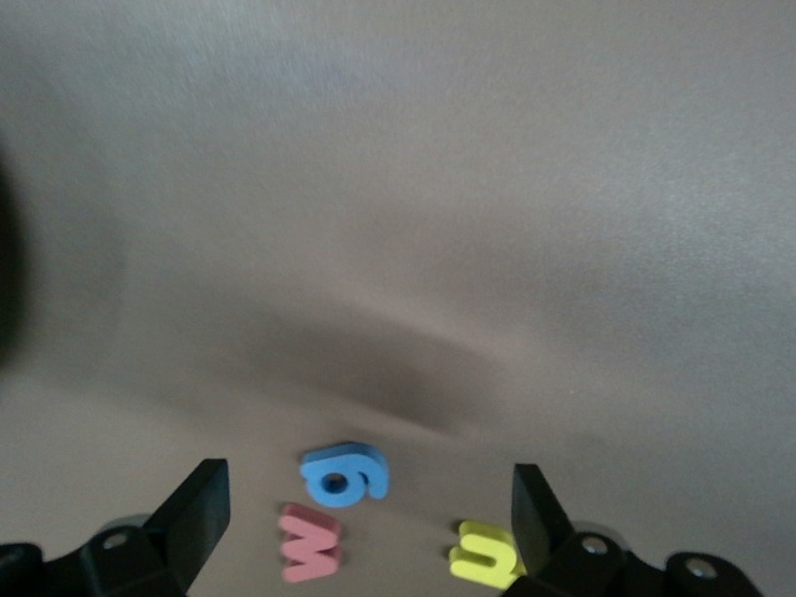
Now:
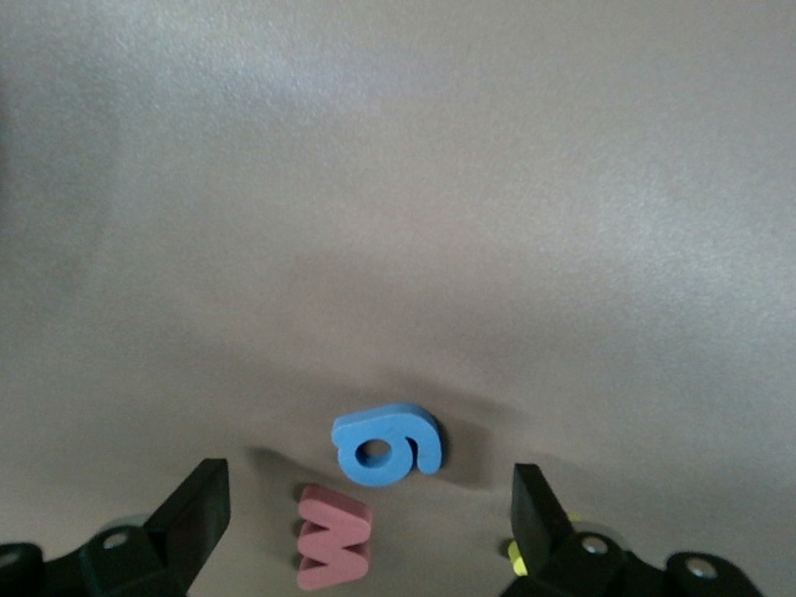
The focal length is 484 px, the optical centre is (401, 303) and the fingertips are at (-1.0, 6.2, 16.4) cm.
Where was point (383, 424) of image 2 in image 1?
[340, 462]
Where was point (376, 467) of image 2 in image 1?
[337, 493]
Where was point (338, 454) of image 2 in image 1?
[307, 483]
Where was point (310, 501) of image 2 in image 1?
[288, 517]
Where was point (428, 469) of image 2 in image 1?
[377, 495]
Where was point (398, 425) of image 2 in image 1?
[352, 463]
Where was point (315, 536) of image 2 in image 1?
[294, 543]
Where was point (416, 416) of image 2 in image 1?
[365, 456]
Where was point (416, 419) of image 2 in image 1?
[365, 458]
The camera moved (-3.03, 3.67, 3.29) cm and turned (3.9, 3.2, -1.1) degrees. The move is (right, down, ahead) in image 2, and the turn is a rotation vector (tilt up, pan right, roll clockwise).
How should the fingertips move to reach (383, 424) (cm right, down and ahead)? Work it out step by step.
Same point in image 1: (340, 462)
Lens distortion: small
With the camera's turn undone = (340, 462) rotated by (-3.9, -3.2, 1.1) degrees = (307, 500)
Shift in x = 307 - 383 = -76 px
Pixels from centre = 307 - 401 = -94 px
Depth = (focal length * move right - pixels from centre * move ahead) / shift = (484 * (-3.03) - (-94) * 3.29) / (-76) = (-1466.52 - (-309.26)) / (-76) = -1157.26 / (-76) = 15.2 cm
Right of the camera = (x - centre x) * depth / focal length = (383 - 401) * 15.2 / 484 = -0.6 cm
Down from the camera = (y - centre y) * depth / focal length = (424 - 303) * 15.2 / 484 = 3.8 cm
From the fingertips = (right, down, depth) - fingertips = (-0.6, 3.8, 15.2) - (-1.0, 6.2, 16.4) = (0.4, -2.4, -1.2) cm
If I closed now, would that point be between the fingertips? no
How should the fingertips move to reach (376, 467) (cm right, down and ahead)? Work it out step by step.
Same point in image 1: (337, 493)
Lens distortion: small
With the camera's turn undone = (337, 493) rotated by (-3.9, -3.2, 1.1) degrees = (303, 533)
Shift in x = 303 - 376 = -73 px
Pixels from centre = 303 - 401 = -98 px
Depth = (focal length * move right - pixels from centre * move ahead) / shift = (484 * (-3.03) - (-98) * 3.29) / (-73) = (-1466.52 - (-322.42)) / (-73) = -1144.1 / (-73) = 15.7 cm
Right of the camera = (x - centre x) * depth / focal length = (376 - 401) * 15.7 / 484 = -0.8 cm
Down from the camera = (y - centre y) * depth / focal length = (467 - 303) * 15.7 / 484 = 5.3 cm
From the fingertips = (right, down, depth) - fingertips = (-0.8, 5.3, 15.7) - (-1.0, 6.2, 16.4) = (0.2, -0.9, -0.7) cm
If I closed now, would that point be between the fingertips? yes
